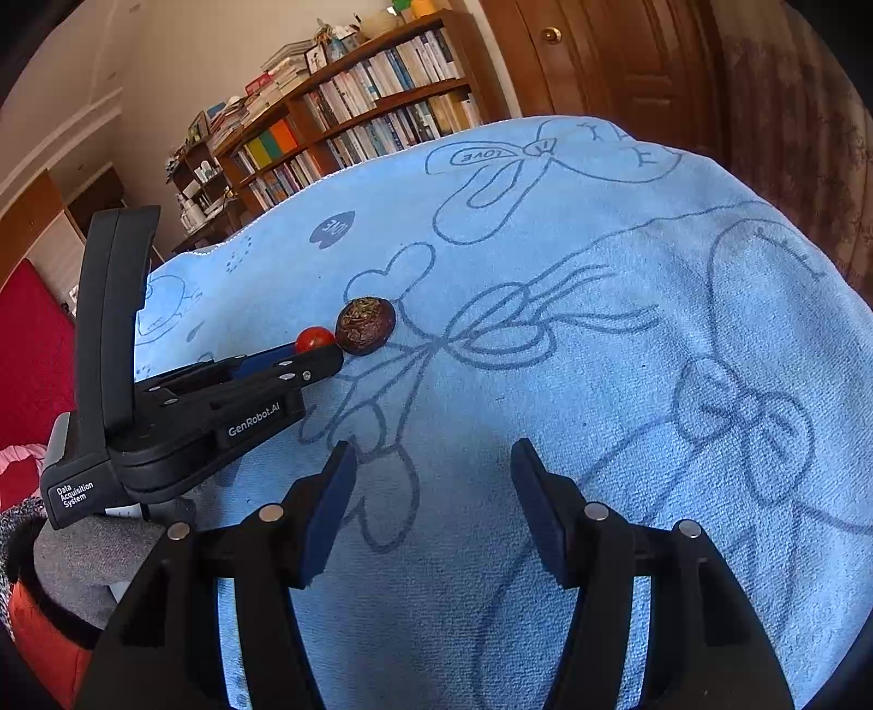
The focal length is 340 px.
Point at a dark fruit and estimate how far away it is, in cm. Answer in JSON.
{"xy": [365, 324], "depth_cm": 19.4}
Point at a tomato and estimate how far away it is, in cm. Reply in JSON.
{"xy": [316, 336], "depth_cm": 20.2}
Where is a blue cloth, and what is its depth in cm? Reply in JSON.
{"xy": [592, 294], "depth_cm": 16.7}
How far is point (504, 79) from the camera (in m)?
0.909
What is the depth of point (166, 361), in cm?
33.6
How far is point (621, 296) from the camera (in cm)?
15.8
